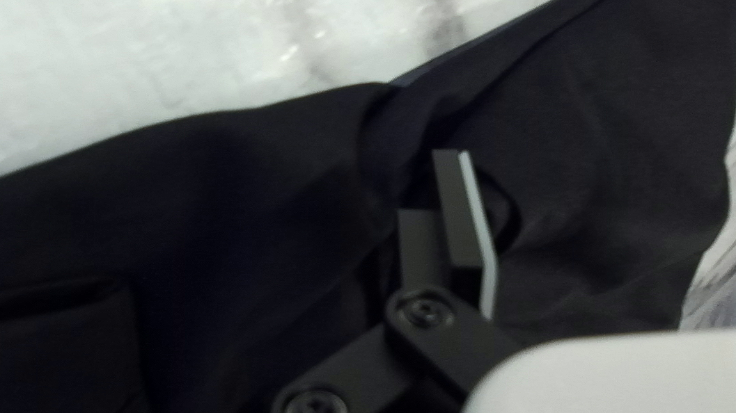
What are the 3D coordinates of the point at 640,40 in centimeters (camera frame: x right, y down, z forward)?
(8.3, -5.1, 22.1)

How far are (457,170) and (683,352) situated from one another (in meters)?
0.060

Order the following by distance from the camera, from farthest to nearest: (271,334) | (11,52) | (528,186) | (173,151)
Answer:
(528,186) → (271,334) → (173,151) → (11,52)

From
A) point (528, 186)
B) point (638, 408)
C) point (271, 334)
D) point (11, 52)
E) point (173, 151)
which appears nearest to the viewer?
point (638, 408)

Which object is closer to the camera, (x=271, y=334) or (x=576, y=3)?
(x=271, y=334)

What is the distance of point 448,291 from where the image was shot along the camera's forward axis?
10.6 centimetres

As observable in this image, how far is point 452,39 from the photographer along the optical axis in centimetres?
19.3

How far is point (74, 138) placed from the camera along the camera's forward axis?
13.9 centimetres

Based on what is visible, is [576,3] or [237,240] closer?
[237,240]

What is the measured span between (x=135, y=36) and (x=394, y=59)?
0.070 meters

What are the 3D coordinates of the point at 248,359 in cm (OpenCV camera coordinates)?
(-2.8, 3.6, 17.5)

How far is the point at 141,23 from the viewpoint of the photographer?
0.443ft

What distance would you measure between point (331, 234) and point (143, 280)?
42 mm

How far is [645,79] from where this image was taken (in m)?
0.225

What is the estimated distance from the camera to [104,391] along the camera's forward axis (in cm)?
15.5

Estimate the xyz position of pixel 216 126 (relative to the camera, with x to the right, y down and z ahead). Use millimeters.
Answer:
(-31, -17, 150)

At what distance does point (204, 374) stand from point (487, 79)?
0.101m

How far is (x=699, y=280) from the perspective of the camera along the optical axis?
470mm

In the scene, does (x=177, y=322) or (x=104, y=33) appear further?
(x=177, y=322)

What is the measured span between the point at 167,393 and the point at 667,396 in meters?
0.121

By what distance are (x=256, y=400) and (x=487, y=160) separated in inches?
3.35

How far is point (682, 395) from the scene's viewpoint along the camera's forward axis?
0.236ft

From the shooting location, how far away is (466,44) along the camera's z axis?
19.6 centimetres
